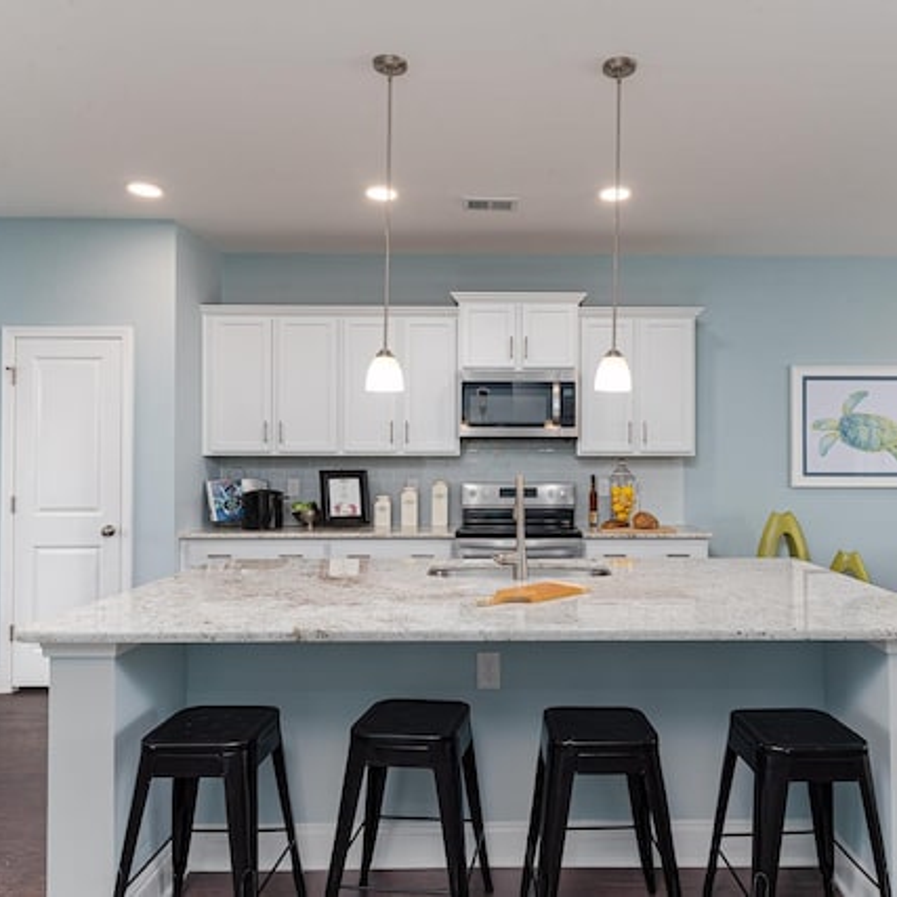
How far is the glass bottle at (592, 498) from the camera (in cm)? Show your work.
Endpoints: (593, 473), (593, 528)
Actual size ≈ 33.7 cm
Size in the image = 528 - 473 = 55 px
Focal length ≈ 810 px
Distance from the camera = focal length · actual size / size in the image = 810 · 33.7 / 55 = 496.3 cm
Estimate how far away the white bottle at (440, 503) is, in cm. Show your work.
Endpoints: (439, 480), (439, 533)
Actual size ≈ 32.8 cm
Size in the image = 533 - 480 = 53 px
Distance from the camera = focal length · actual size / size in the image = 810 · 32.8 / 53 = 501.3 cm
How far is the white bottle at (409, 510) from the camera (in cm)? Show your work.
Endpoints: (409, 481), (409, 533)
Actual size ≈ 31.4 cm
Size in the image = 533 - 481 = 52 px
Distance from the camera = focal length · actual size / size in the image = 810 · 31.4 / 52 = 489.1 cm
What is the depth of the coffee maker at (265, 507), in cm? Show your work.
Endpoints: (240, 509), (283, 509)
Actual size ≈ 24.9 cm
Size in the image = 283 - 240 = 43 px
Distance from the camera = focal length · actual size / size in the image = 810 · 24.9 / 43 = 469.0 cm
